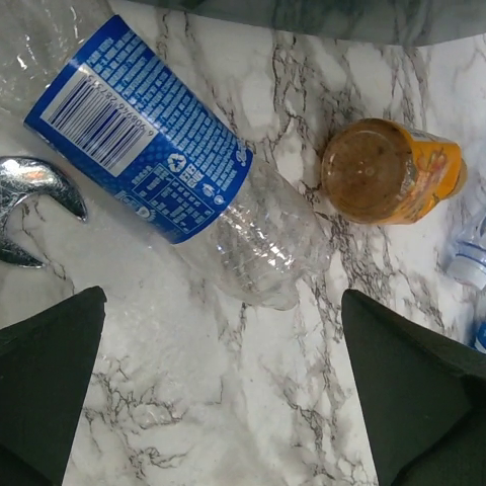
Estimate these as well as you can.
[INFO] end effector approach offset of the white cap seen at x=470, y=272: 11.8 centimetres
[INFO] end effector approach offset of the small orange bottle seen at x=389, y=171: 9.5 centimetres
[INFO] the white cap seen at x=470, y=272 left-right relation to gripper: right
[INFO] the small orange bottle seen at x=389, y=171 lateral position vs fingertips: 9.1 centimetres right
